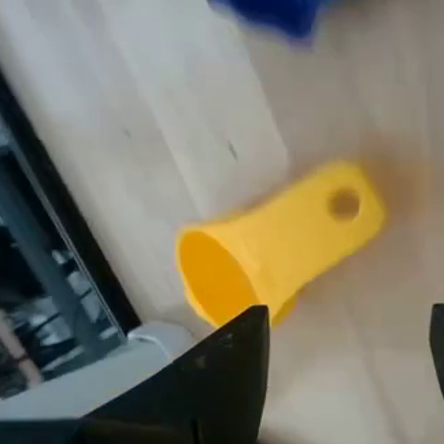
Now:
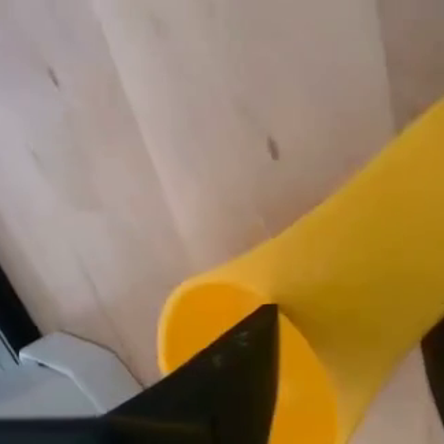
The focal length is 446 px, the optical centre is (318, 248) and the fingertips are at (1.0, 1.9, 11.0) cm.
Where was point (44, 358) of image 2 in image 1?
[141, 333]
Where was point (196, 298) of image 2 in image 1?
[195, 240]
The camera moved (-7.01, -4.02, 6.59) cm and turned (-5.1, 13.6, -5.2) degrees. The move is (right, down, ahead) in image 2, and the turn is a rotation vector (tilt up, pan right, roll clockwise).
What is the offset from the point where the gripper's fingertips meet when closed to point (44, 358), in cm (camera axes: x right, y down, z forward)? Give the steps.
In image 1: (141, 333)
Lens distortion: small
With the camera's turn undone = (141, 333) rotated by (5.1, -13.6, 5.2) degrees = (0, 278)
Parallax in y = 278 - 358 = -80 px
Pixels from centre = 278 - 248 = 30 px
Depth = (focal length * move down - pixels from centre * move ahead) / parallax = (446 * (-4.02) - 30 * 6.59) / (-80) = (-1792.92 - 197.7) / (-80) = -1990.62 / (-80) = 24.9 cm
Right of the camera ~ -15.5 cm
Down from the camera ~ 6.2 cm
From the fingertips = (right, down, depth) - fingertips = (-15.5, 6.2, 24.9) - (1.0, 1.9, 11.0) = (-16.5, 4.3, 13.9) cm
Would the fingertips close on that exact spot? no
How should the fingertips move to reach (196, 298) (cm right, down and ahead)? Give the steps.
In image 1: (195, 240)
Lens distortion: small
With the camera's turn undone = (195, 240) rotated by (5.1, -13.6, 5.2) degrees = (73, 180)
Parallax in x = 73 - 196 = -123 px
Pixels from centre = 73 - 318 = -245 px
Depth = (focal length * move right - pixels from centre * move ahead) / parallax = (446 * (-7.01) - (-245) * 6.59) / (-123) = (-3126.46 - (-1614.55)) / (-123) = -1511.91 / (-123) = 12.3 cm
Right of the camera = (x - centre x) * depth / focal length = (196 - 318) * 12.3 / 446 = -3.4 cm
Down from the camera = (y - centre y) * depth / focal length = (298 - 248) * 12.3 / 446 = 1.4 cm
From the fingertips = (right, down, depth) - fingertips = (-3.4, 1.4, 12.3) - (1.0, 1.9, 11.0) = (-4.4, -0.5, 1.3) cm
Would the fingertips close on that exact spot? no
